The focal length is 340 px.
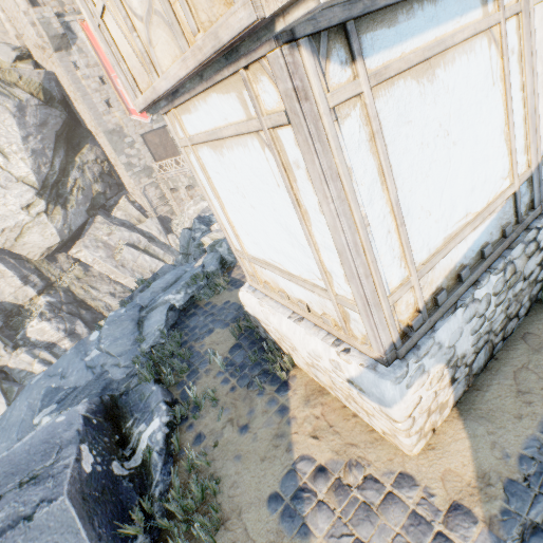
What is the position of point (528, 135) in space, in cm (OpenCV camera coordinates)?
(304, -160, 367)

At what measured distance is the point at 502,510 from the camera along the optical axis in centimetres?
290

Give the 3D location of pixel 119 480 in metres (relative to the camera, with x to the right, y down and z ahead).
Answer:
(-1.82, 2.52, 4.48)

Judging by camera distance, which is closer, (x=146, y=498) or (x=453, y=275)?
(x=453, y=275)

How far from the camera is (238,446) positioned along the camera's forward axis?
4537 millimetres

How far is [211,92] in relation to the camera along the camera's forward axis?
3068 millimetres

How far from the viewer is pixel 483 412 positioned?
357cm

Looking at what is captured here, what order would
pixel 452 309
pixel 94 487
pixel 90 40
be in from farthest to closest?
pixel 90 40
pixel 94 487
pixel 452 309

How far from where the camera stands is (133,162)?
104 feet

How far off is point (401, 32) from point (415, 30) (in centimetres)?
17

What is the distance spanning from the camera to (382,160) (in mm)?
2581

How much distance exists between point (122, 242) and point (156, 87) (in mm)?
28979

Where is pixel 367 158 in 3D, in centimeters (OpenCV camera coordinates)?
(76, -89, 255)

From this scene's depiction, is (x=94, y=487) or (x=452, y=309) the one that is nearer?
(x=452, y=309)

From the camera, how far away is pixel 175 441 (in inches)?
189

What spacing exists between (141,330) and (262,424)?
13.9 feet

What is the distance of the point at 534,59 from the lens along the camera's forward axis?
11.0 feet

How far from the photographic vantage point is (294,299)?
14.8 feet

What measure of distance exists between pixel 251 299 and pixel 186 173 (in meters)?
26.6

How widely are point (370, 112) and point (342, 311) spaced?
1.93m

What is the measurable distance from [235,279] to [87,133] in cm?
3012

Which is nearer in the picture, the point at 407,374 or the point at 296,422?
the point at 407,374

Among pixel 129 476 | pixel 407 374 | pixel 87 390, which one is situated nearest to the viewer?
pixel 407 374
